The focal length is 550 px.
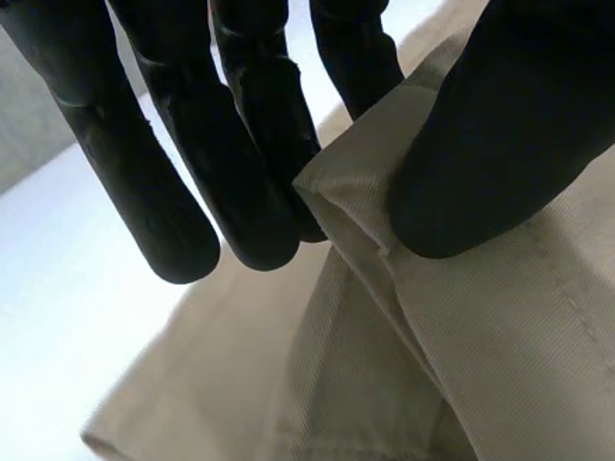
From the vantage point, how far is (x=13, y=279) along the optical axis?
19.96 inches

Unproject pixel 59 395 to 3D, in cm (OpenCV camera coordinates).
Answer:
(-14.9, 10.0, 32.7)

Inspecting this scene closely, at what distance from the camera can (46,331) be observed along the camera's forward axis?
40.5cm

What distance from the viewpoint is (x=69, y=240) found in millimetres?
524

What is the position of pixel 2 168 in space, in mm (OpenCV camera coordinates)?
(-366, -73, 678)

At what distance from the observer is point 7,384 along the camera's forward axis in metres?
0.363

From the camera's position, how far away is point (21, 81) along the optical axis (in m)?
0.661

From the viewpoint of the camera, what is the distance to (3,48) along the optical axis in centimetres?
64.1

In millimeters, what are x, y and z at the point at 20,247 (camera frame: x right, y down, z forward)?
(-289, 18, 563)

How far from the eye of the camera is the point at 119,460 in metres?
0.262

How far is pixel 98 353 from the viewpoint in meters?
0.356

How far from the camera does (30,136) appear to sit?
2.236 feet
